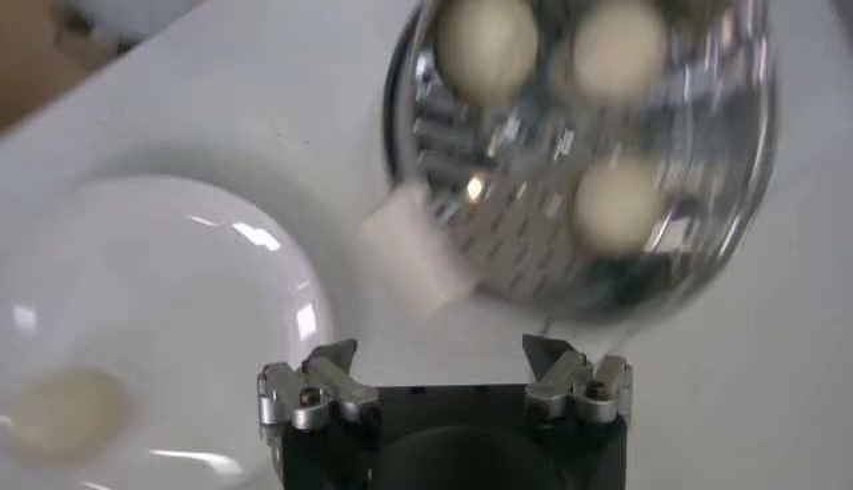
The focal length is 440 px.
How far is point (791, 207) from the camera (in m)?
0.611
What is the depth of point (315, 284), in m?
0.452
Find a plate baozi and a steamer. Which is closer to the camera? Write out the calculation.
Plate baozi: at (67, 405), depth ≈ 40.7 cm
Steamer: at (747, 173), depth ≈ 35.1 cm
Depths: 35.1 < 40.7
Answer: steamer
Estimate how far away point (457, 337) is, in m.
0.522
